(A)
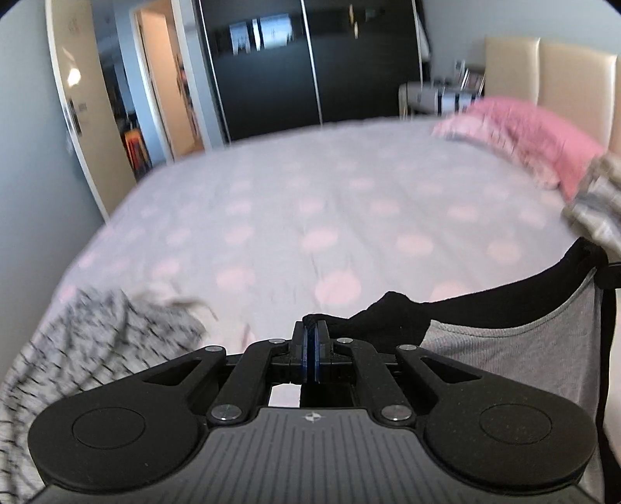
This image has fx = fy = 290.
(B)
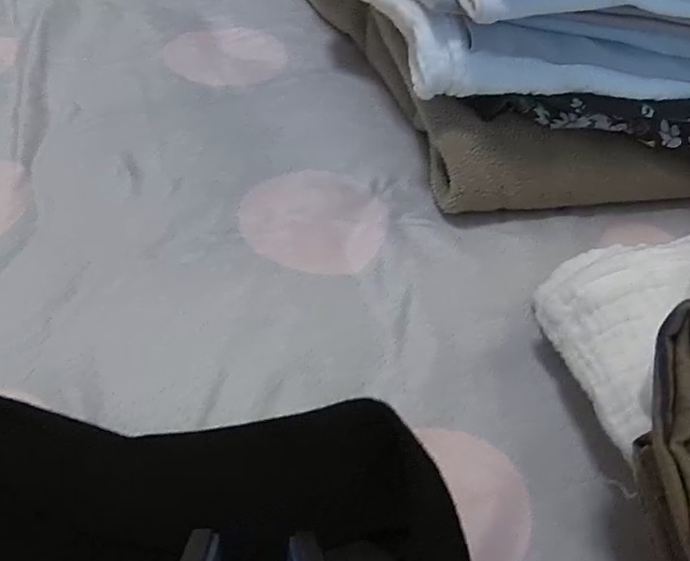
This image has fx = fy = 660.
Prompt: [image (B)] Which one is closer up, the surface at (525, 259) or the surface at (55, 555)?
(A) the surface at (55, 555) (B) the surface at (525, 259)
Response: (A)

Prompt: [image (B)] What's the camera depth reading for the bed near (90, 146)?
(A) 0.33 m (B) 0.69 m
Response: (A)

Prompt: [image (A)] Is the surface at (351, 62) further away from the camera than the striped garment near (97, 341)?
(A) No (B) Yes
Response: (B)

